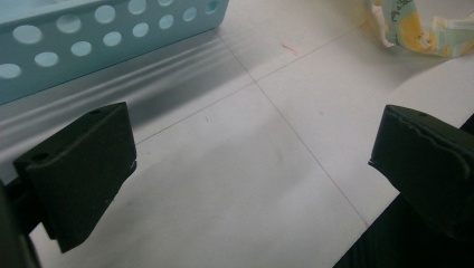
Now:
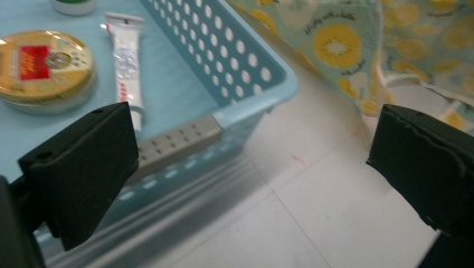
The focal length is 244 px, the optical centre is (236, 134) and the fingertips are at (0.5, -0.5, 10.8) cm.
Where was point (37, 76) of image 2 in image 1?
out of view
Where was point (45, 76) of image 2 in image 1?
out of view
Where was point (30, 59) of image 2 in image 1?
out of view
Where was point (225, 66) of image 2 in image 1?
out of view
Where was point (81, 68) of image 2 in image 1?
out of view
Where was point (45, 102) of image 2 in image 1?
out of view
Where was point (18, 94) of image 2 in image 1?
out of view
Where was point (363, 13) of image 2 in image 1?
out of view
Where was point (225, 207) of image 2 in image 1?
[191, 94]
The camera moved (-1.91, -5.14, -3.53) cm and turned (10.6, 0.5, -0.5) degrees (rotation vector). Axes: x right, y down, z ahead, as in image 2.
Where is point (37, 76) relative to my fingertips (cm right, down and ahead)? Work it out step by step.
Same point in image 1: out of view, so can't triangulate
Depth ≈ 17.3 cm
Right of the camera ≈ -14.4 cm
Down from the camera ≈ -4.2 cm
From the fingertips = (right, down, depth) − fingertips = (-14.4, -4.2, 17.3) − (0.5, -0.5, 10.8) = (-14.9, -3.7, 6.5) cm
Between the fingers? no
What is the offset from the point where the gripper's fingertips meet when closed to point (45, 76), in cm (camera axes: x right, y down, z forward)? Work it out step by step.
Same point in image 1: out of view, so can't triangulate
Depth ≈ 17.4 cm
Right of the camera ≈ -13.9 cm
Down from the camera ≈ -4.2 cm
From the fingertips = (right, down, depth) − fingertips = (-13.9, -4.2, 17.4) − (0.5, -0.5, 10.8) = (-14.4, -3.7, 6.6) cm
Between the fingers? no
